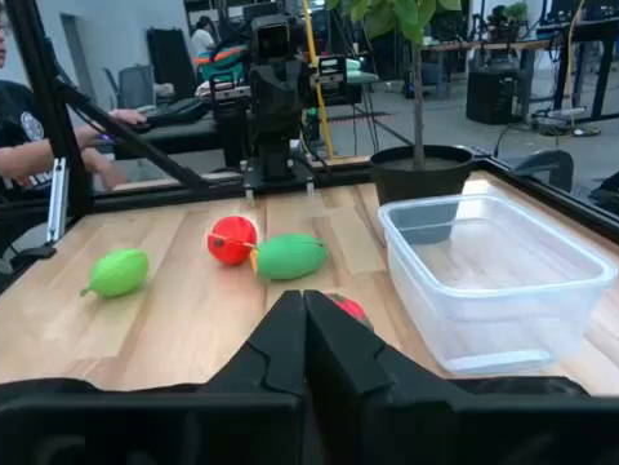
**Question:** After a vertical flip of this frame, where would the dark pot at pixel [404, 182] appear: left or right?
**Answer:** right

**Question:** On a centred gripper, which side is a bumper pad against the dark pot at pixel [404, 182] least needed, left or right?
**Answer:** left

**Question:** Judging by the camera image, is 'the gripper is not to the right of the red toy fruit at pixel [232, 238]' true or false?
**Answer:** false

